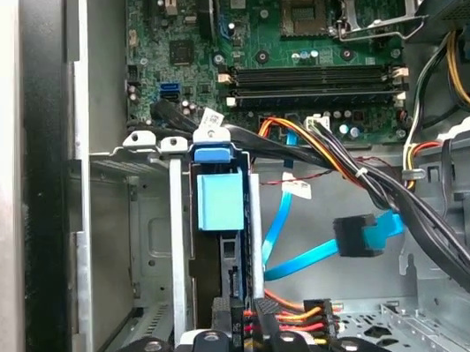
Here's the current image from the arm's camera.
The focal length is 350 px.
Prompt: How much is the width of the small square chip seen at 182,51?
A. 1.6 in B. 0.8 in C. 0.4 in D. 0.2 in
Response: B

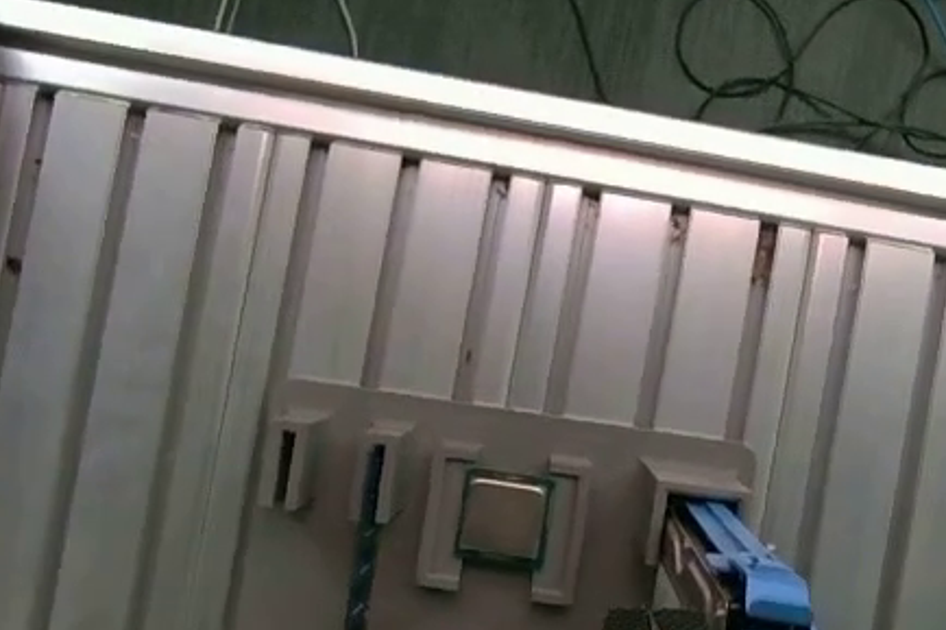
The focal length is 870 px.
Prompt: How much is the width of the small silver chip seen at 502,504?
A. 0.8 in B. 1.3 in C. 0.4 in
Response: B

